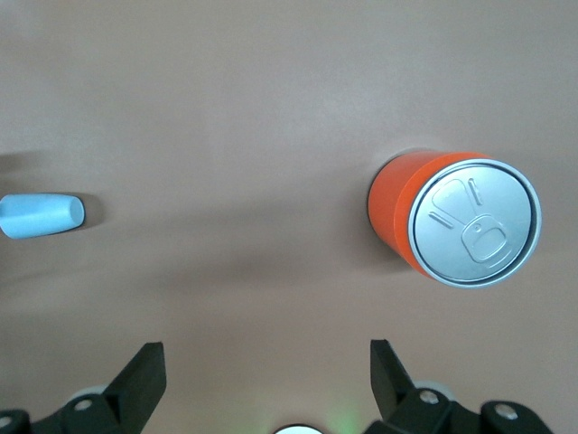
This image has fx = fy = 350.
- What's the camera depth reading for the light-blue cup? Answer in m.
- 0.566 metres
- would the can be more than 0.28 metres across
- No
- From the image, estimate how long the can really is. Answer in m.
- 0.249 metres
